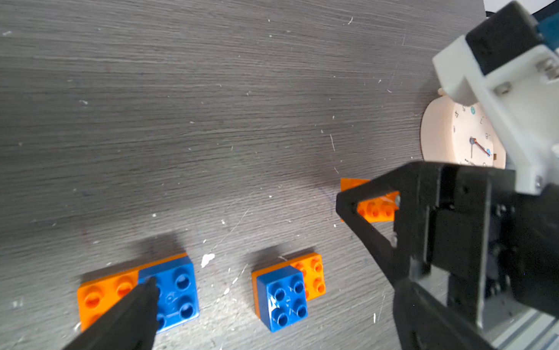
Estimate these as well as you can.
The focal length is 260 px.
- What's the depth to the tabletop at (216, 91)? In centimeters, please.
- 20.4cm.
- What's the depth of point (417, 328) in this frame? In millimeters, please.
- 84mm.
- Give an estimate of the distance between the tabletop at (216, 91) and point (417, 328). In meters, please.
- 0.187m.
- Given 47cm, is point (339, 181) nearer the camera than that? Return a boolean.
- True
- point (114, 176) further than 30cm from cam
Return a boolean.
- False
